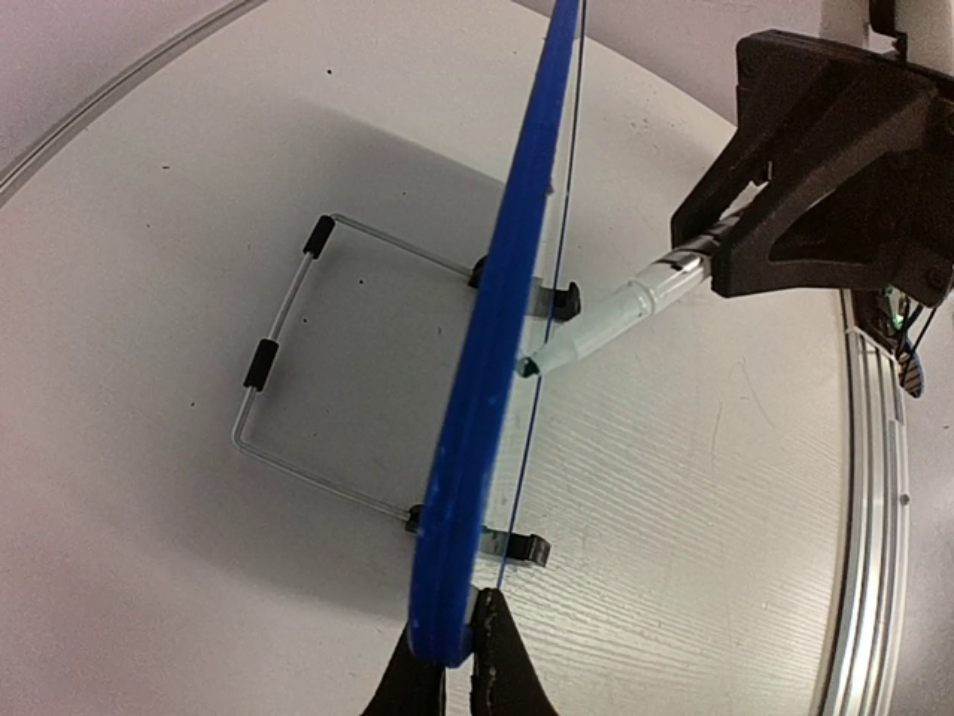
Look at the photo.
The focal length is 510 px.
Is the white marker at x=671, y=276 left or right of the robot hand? right
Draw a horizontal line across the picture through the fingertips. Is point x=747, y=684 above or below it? below
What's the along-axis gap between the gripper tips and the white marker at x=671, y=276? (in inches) 1.6 in
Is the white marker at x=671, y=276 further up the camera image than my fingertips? yes
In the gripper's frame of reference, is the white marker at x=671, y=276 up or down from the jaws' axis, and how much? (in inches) up by 2.2 in
